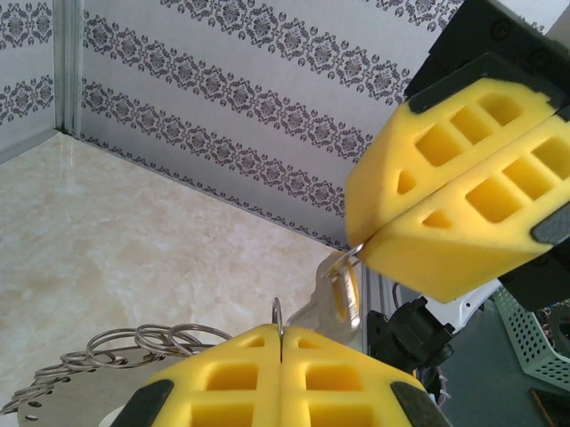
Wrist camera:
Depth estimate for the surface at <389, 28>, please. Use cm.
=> Estimated at 58.4 cm.
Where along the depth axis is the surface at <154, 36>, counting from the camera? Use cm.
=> About 66.5 cm from the camera.
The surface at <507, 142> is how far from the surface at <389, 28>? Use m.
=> Somewhere around 0.591 m.
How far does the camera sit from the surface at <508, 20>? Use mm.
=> The depth is 113 mm.
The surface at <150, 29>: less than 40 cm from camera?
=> Nope.
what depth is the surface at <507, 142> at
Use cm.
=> Around 9.0 cm.
